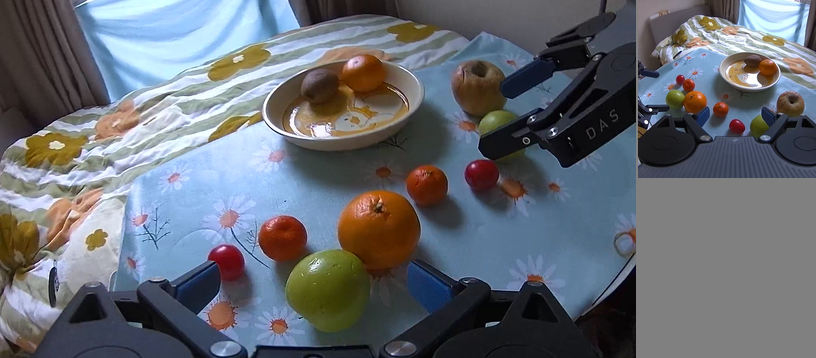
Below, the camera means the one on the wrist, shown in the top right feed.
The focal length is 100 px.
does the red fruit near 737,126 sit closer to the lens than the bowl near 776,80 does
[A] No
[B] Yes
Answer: B
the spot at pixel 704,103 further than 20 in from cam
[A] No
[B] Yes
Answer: A
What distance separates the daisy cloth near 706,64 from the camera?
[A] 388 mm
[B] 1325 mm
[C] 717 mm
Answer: A
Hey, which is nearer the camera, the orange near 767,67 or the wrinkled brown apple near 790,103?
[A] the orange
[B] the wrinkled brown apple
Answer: B
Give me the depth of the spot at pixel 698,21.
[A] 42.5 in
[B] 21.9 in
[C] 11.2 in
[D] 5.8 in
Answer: A
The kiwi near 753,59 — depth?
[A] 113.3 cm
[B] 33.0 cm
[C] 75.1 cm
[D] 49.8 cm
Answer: B
